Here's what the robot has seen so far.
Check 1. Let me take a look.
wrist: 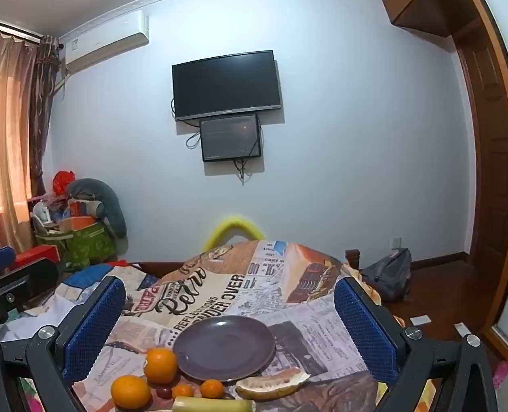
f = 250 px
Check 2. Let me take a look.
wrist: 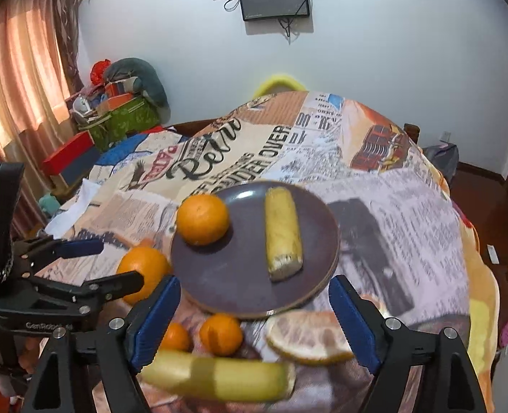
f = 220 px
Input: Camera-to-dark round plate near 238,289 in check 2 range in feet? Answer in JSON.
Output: {"estimate_ft": 0.7}
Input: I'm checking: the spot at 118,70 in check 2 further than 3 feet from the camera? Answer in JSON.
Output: {"estimate": true}
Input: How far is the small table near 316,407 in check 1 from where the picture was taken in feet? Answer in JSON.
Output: {"estimate_ft": 0.9}
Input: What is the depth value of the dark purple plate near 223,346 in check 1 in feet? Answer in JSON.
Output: {"estimate_ft": 1.4}
